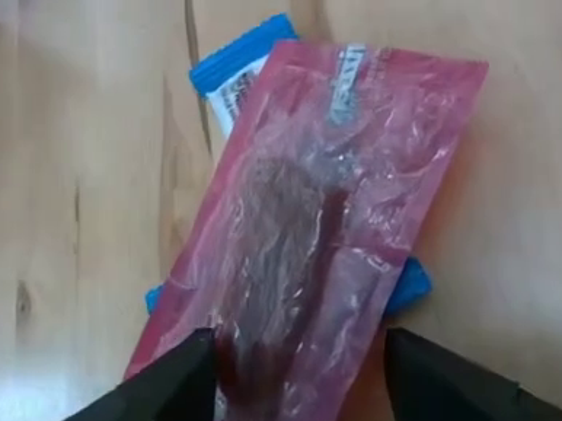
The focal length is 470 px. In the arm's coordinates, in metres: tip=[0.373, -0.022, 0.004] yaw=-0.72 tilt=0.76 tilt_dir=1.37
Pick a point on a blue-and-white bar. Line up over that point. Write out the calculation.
Blue-and-white bar: pixel (233, 73)
Spot straight below the gripper: (303, 348)
Offset right in the image ≈ -0.017 m
Offset up in the image ≈ 0.081 m
Image right, in the arm's axes = (cos(yaw), sin(yaw)) = (cos(-0.72), sin(-0.72)) = (0.752, -0.659)
Image up, in the arm's axes = (-sin(yaw), cos(yaw)) = (0.659, 0.752)
Move = offset right * image right + offset up * image up = -0.017 * (0.752, -0.659) + 0.081 * (0.659, 0.752) = (0.041, 0.072) m
Target = tip + move = (0.373, -0.022) + (0.041, 0.072) = (0.414, 0.050) m
Length of the move = sqrt(0.041^2 + 0.072^2) = 0.083 m
Lined up to begin with (within 0.02 m)? 0.083 >= 0.02, so no
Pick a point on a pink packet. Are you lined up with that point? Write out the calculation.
Pink packet: pixel (299, 249)
Spot straight below the gripper: (303, 348)
Offset right in the image ≈ 0.001 m
Offset up in the image ≈ 0.023 m
Image right, in the arm's axes = (cos(yaw), sin(yaw)) = (cos(-0.72), sin(-0.72)) = (0.752, -0.659)
Image up, in the arm's axes = (-sin(yaw), cos(yaw)) = (0.659, 0.752)
Move = offset right * image right + offset up * image up = 0.001 * (0.752, -0.659) + 0.023 * (0.659, 0.752) = (0.016, 0.017) m
Target = tip + move = (0.373, -0.022) + (0.016, 0.017) = (0.389, -0.005) m
Length of the move = sqrt(0.016^2 + 0.017^2) = 0.023 m
Lined up (within 0.02 m)? 0.023 >= 0.02, so no
